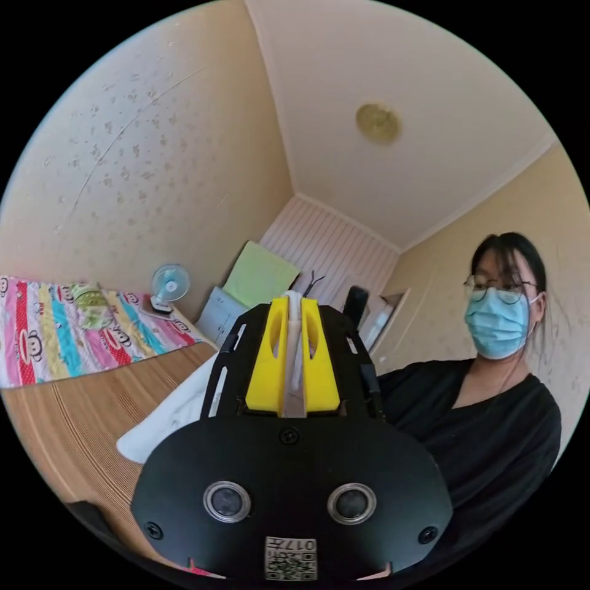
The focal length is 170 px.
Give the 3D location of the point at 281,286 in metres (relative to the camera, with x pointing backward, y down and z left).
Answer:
(-2.267, -0.199, 0.199)

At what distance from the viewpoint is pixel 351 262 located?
8.270 feet

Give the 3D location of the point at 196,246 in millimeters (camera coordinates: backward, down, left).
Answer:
(-1522, -547, 1011)

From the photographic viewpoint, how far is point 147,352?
30.01 inches

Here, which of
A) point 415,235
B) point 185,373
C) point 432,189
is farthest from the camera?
point 415,235

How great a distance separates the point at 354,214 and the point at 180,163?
233.9 cm

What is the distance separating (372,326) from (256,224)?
7.384 feet

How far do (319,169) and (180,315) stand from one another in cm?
229.9

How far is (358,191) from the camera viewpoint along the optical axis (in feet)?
6.141

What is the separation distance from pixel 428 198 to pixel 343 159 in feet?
3.271

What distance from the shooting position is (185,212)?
115.8 centimetres

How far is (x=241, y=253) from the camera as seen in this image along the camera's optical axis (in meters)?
2.291

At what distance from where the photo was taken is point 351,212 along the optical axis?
236.7 centimetres

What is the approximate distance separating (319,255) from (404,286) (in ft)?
4.198

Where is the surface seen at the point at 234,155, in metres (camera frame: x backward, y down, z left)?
(-1.175, -1.314, 0.566)

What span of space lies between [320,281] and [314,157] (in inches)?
66.43

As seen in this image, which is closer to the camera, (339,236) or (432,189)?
(432,189)

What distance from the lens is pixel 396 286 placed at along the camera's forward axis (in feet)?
6.910

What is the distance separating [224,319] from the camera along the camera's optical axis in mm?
2132

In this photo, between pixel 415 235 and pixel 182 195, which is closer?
pixel 182 195

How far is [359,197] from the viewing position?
77.38 inches

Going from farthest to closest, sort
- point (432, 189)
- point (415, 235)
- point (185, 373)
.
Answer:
point (415, 235) → point (432, 189) → point (185, 373)

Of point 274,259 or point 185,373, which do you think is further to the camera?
point 274,259
